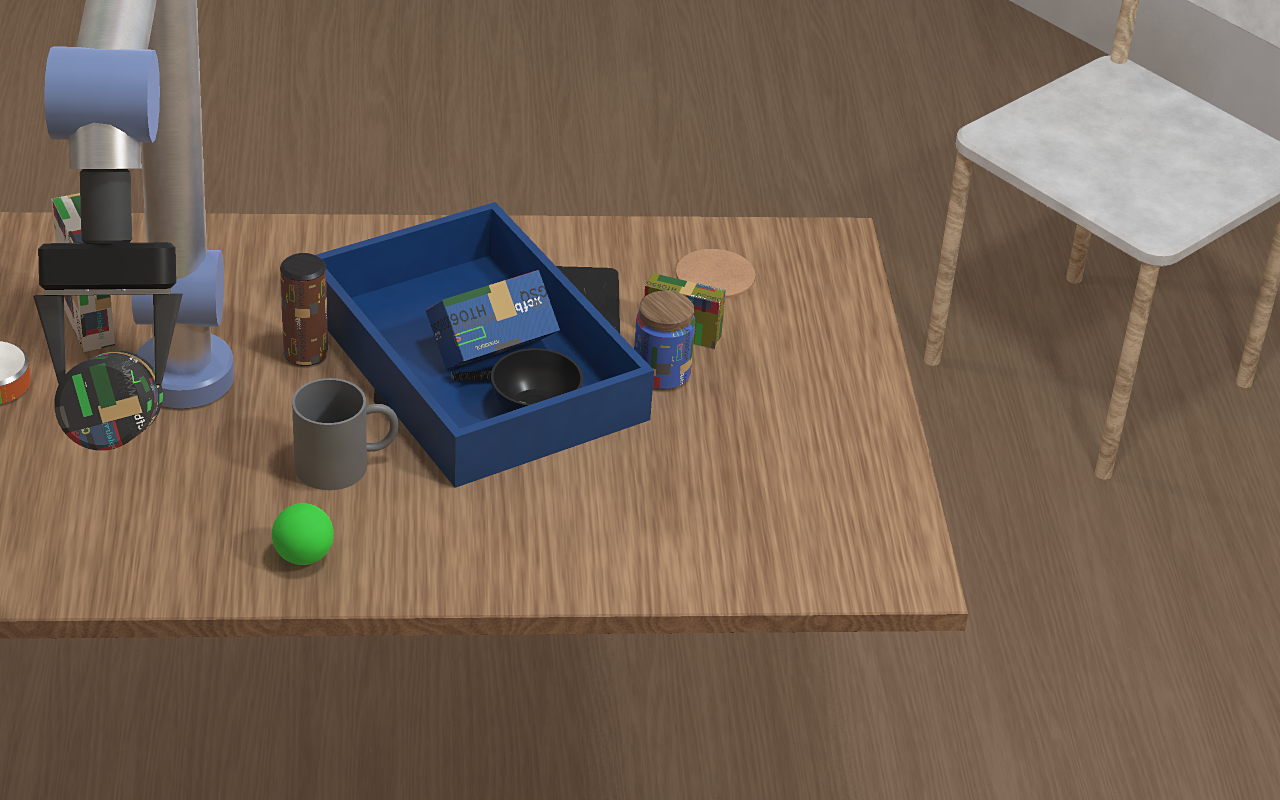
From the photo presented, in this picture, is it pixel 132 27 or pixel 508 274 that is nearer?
pixel 132 27

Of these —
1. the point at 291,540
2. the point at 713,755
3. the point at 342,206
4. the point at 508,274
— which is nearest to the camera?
the point at 291,540

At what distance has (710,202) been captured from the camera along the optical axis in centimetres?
473.6

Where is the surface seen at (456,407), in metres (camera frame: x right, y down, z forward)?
(-0.215, 0.009, 3.011)

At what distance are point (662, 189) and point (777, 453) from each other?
183.6 centimetres

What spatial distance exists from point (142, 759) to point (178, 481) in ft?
2.76

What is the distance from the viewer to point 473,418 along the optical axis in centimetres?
299.7

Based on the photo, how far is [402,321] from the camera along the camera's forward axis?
3.13 meters

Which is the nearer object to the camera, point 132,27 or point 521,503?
point 132,27

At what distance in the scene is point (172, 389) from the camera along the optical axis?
9.718 feet

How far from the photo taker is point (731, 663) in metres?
3.81

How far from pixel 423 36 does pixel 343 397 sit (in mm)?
2341

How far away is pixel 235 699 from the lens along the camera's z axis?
369.8 centimetres

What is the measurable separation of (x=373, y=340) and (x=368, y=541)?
277 millimetres

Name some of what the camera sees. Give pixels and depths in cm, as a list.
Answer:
- can [304,309]: 300.0 cm
- bowl [533,377]: 303.8 cm

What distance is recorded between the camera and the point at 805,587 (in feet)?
9.22

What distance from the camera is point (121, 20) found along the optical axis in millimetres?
2437

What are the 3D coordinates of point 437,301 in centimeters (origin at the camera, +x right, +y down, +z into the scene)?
(-25.0, -12.2, 316.7)
